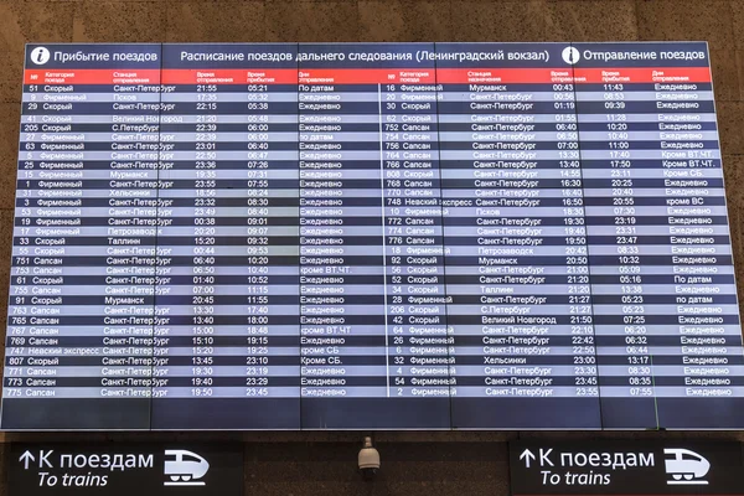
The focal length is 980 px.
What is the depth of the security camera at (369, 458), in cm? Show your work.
Edges: (368, 436), (368, 480)
True size ≈ 30.1 cm
Size in pixels = 480 - 436 = 44 px
Depth = focal length · true size / size in pixels = 980 · 30.1 / 44 = 670.4 cm
